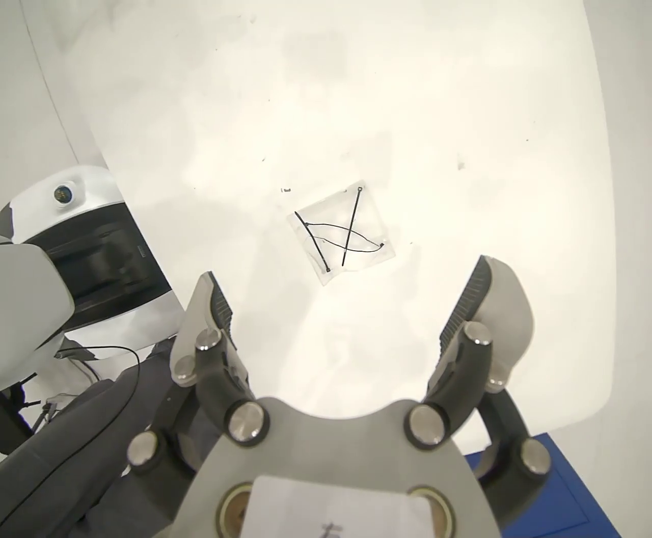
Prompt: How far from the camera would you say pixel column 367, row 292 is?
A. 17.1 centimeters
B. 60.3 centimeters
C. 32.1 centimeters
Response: C

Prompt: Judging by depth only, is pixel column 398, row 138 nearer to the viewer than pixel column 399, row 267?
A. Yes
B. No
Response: A

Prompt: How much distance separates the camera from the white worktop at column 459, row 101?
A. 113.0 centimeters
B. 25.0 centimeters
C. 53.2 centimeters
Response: B

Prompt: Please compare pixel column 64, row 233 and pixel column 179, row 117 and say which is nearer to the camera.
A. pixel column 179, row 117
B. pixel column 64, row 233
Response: A

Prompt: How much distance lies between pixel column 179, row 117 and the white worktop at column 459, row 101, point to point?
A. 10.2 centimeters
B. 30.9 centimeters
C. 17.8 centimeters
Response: B

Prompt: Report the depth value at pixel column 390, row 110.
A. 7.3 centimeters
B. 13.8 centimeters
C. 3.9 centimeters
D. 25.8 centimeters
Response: D

